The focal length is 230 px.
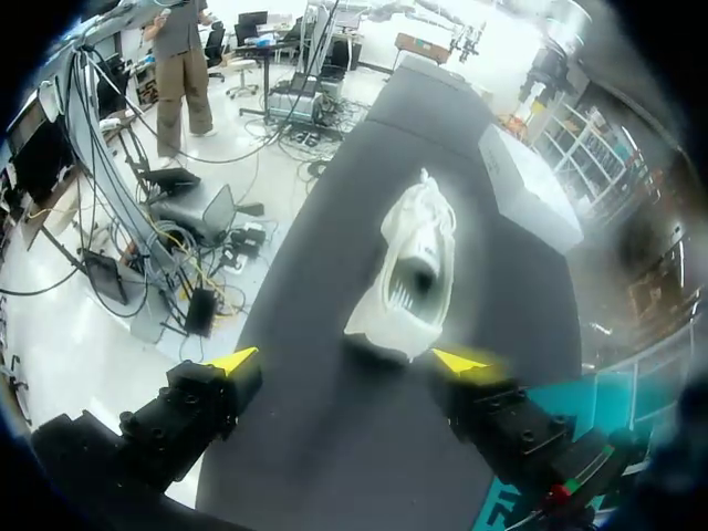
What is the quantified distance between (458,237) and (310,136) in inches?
66.46

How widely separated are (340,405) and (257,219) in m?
1.06

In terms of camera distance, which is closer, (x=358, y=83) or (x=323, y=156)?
(x=323, y=156)

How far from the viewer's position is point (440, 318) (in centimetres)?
21.2

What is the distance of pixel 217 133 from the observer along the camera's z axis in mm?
1607

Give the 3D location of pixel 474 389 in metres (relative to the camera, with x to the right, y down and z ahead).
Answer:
(0.042, 0.040, 0.062)

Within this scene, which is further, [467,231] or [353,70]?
[353,70]

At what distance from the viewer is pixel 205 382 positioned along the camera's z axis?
0.06 metres

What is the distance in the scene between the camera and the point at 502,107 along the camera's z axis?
2987 millimetres

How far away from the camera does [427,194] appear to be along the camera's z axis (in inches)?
10.96

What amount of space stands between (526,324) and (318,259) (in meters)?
0.39

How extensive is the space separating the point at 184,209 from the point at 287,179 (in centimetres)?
76.7

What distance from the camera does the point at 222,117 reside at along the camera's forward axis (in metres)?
1.75

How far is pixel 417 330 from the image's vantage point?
0.20m

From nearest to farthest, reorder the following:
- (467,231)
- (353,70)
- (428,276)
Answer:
(428,276)
(467,231)
(353,70)

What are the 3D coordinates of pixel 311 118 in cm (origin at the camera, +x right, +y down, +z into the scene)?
(-29.3, -123.6, 163.3)

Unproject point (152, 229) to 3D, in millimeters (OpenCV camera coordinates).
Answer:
(-787, -158, 692)

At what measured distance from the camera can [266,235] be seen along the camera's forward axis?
41.07 inches

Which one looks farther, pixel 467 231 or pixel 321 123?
pixel 321 123

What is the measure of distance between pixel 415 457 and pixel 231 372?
265 millimetres

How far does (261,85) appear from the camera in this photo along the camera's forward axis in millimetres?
2136

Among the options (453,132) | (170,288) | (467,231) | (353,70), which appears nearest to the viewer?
(467,231)

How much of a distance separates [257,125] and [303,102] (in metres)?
0.50
